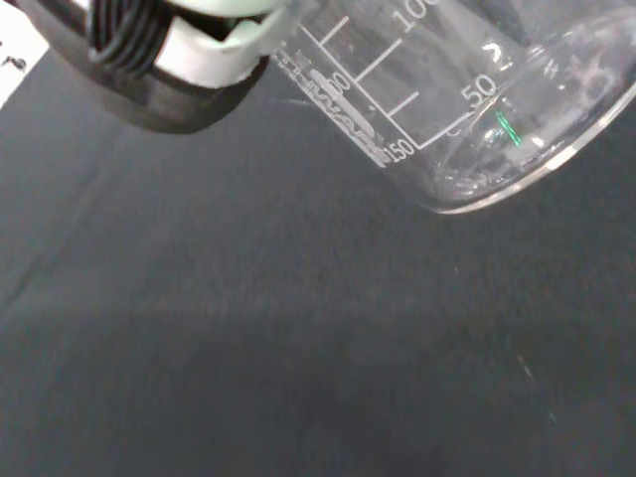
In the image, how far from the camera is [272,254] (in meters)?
0.29

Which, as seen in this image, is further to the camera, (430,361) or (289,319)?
(289,319)

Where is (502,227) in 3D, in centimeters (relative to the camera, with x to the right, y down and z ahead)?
(7.0, -0.5, 23.4)

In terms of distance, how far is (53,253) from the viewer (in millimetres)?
393

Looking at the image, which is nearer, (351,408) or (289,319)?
(351,408)

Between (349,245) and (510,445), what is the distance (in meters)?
0.11

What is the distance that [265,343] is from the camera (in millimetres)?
258

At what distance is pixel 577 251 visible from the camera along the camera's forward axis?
0.21 meters

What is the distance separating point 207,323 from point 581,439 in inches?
6.61

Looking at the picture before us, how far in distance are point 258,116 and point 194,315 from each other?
13.9 centimetres

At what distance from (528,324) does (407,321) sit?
44 mm

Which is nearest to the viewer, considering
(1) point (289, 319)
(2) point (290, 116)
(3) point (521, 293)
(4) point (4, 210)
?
(3) point (521, 293)

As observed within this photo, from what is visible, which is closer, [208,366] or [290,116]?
[208,366]

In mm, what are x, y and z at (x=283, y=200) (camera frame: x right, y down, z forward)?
(-19, -20, 310)

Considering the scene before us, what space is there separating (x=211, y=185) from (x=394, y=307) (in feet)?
0.52

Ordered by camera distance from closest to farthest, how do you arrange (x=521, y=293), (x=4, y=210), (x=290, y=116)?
(x=521, y=293)
(x=290, y=116)
(x=4, y=210)

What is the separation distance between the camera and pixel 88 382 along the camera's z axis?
0.984ft

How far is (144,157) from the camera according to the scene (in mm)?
411

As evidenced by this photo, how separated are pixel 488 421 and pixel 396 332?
0.161 feet

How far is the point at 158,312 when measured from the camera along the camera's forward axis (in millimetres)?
306

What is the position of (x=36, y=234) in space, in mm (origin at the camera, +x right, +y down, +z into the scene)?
(-195, -4, 420)

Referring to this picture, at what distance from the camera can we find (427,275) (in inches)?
9.34

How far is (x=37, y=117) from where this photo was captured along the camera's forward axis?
553 millimetres
